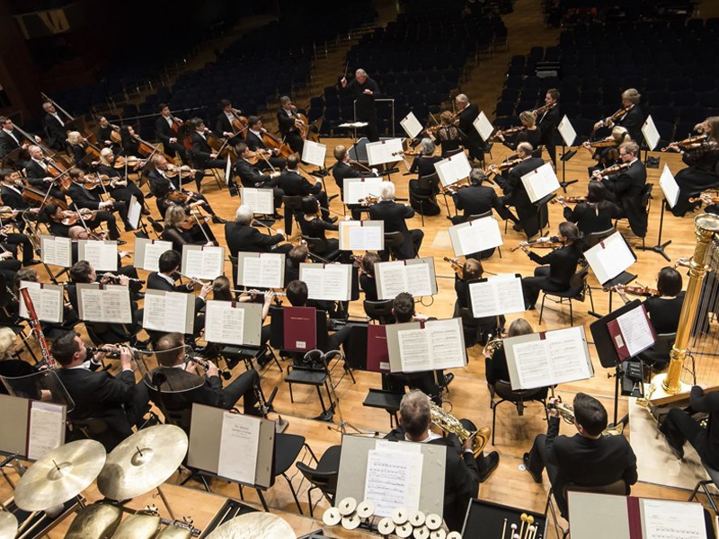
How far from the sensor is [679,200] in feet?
27.2

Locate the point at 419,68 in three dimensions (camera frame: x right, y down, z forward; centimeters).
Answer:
(161, -535, 1499)

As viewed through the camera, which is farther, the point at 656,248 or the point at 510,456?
the point at 656,248

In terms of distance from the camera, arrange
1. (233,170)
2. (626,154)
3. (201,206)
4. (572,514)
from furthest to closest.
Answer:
(233,170) > (201,206) > (626,154) > (572,514)

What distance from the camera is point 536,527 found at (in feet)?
11.0

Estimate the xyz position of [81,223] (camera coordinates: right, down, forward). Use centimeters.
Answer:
(-449, -75, 943)

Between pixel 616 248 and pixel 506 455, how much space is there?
7.91 ft

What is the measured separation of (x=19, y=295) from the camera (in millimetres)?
6927

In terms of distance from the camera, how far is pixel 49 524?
13.8 ft

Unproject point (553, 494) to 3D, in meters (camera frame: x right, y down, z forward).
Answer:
(1.47, 1.70, 4.20)

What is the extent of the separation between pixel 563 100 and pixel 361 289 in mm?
7475

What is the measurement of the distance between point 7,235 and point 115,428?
214 inches

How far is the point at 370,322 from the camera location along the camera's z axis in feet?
20.8

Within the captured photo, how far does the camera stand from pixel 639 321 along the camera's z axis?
14.5 feet

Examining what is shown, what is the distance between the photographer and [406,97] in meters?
13.1

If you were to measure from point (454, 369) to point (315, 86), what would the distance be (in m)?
13.8

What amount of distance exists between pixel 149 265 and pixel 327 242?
2314 millimetres

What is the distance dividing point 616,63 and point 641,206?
21.7 feet

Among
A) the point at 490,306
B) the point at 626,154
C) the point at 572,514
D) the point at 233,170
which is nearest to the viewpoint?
the point at 572,514

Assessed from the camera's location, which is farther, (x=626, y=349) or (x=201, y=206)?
(x=201, y=206)

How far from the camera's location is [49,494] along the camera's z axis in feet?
11.6

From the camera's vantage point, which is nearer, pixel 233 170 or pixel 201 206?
pixel 201 206

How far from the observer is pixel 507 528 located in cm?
341
